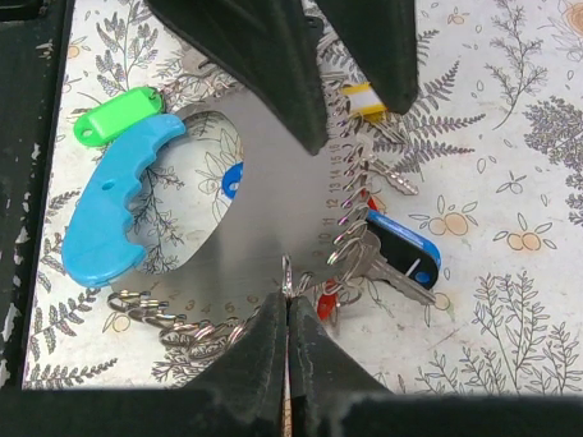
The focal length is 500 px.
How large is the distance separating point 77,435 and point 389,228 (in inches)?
7.74

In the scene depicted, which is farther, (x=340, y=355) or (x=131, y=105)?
(x=131, y=105)

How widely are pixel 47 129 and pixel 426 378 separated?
8.79 inches

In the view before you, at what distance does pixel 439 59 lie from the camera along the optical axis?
1.000 ft

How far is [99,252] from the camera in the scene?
7.31 inches

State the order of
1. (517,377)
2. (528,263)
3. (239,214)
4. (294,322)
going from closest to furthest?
(294,322) → (239,214) → (517,377) → (528,263)

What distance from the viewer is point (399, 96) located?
161mm

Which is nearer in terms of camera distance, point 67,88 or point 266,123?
point 266,123

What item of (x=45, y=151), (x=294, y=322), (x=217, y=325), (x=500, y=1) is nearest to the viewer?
(x=294, y=322)

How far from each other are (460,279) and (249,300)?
0.381ft

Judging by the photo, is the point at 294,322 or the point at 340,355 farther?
the point at 294,322

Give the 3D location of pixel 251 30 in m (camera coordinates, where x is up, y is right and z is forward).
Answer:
(0.053, -0.011, 0.143)

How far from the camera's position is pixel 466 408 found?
3.3 centimetres

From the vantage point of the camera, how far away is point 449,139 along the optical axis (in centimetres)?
27.2

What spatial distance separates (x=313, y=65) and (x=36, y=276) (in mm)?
159

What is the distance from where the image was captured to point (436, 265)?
0.215m

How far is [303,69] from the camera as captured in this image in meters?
0.136

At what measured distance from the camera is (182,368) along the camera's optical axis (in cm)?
20.0

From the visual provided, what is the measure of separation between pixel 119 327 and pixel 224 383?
0.467 feet

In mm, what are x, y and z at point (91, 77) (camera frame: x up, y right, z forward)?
(79, -112, 284)

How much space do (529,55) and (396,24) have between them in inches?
7.93

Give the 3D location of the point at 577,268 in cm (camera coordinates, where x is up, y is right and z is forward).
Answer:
(-2.4, 13.4, 23.3)

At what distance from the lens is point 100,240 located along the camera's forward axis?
0.626 ft
